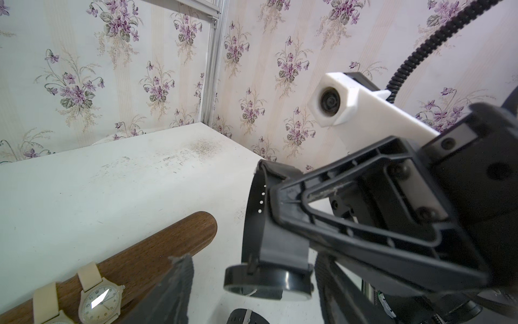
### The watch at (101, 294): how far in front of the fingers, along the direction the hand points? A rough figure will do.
4 cm

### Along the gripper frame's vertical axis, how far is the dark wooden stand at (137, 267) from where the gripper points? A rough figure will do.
11 cm down

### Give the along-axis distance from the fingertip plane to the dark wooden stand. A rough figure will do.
7 cm

